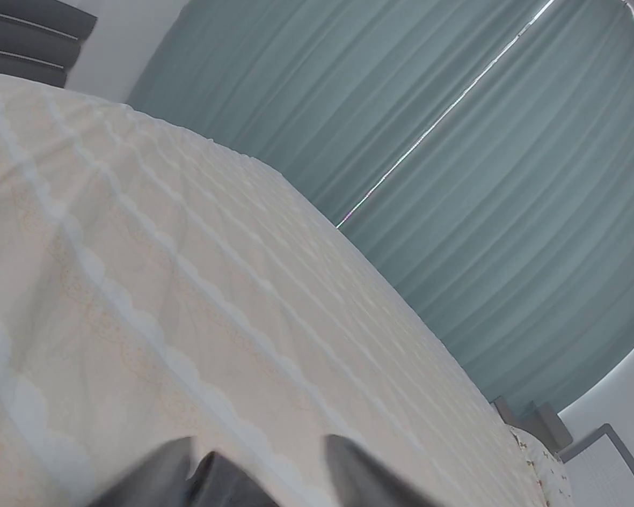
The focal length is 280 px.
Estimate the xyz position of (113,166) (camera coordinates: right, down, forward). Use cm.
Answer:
(-19.9, -9.7, 23.3)

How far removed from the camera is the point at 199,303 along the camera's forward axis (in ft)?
0.603

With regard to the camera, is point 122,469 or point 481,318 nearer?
point 122,469

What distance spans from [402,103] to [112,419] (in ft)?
5.068

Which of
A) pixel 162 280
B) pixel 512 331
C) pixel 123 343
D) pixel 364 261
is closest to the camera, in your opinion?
pixel 123 343

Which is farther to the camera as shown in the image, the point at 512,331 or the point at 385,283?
the point at 512,331

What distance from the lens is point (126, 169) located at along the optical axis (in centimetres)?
25.1

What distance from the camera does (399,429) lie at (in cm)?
26.6

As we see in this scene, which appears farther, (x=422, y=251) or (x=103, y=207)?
(x=422, y=251)

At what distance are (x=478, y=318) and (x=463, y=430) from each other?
1042 millimetres

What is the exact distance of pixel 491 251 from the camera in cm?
130.9

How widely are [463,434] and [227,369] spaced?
522 millimetres

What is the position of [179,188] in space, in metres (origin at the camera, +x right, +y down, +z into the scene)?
(-0.161, -0.083, 0.308)

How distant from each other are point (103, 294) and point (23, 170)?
0.427 feet

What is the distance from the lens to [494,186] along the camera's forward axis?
127.0cm

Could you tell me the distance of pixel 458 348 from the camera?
1.394 m

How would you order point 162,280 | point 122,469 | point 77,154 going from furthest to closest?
1. point 77,154
2. point 162,280
3. point 122,469

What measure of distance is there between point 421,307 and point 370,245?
40.9 centimetres

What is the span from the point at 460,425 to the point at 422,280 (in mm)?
965

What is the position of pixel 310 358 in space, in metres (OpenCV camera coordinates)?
(-0.004, 0.093, 0.239)

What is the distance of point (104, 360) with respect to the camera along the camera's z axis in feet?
0.320

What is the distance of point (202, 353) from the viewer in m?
0.149

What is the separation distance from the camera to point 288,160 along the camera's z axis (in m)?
1.445
